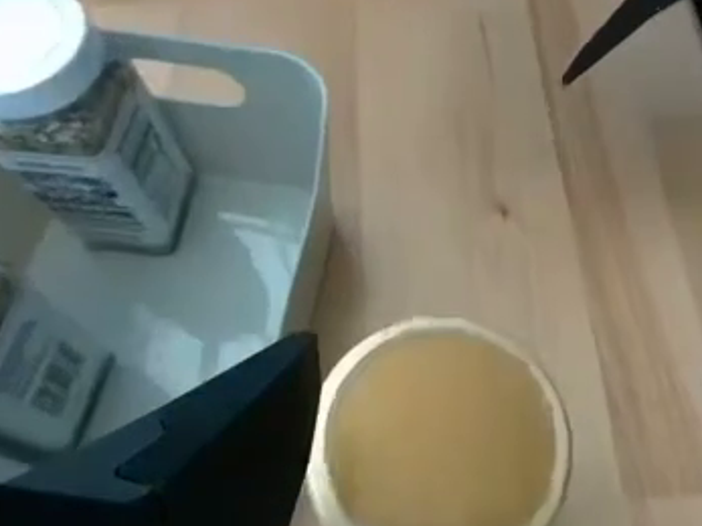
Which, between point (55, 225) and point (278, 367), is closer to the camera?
point (278, 367)

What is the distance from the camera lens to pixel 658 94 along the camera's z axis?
12.40 inches

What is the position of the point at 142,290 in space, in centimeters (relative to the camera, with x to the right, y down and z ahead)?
(-8.6, 1.1, 29.0)

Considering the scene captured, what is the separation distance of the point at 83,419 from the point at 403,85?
0.207m

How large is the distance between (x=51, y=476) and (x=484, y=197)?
254 millimetres

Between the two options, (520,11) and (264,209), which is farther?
(520,11)

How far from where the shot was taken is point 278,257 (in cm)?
29.0

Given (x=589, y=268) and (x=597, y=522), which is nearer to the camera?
(x=597, y=522)

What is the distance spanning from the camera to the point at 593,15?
0.342m

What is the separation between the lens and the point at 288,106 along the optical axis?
0.257 metres

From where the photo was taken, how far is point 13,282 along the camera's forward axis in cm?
21.0

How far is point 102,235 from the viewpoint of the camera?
28.3cm

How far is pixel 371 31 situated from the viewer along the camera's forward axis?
0.350 meters

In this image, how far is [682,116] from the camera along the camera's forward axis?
1.007 ft

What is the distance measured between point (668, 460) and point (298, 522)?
0.463 ft

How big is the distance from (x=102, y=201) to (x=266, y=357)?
0.178 meters

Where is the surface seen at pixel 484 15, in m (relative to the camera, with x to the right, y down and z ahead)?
(0.073, -0.135, 0.349)

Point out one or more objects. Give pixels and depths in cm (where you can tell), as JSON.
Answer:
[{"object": "tan-topped jar", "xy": [437, 442]}, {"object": "grey tray", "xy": [255, 201], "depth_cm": 30.3}]
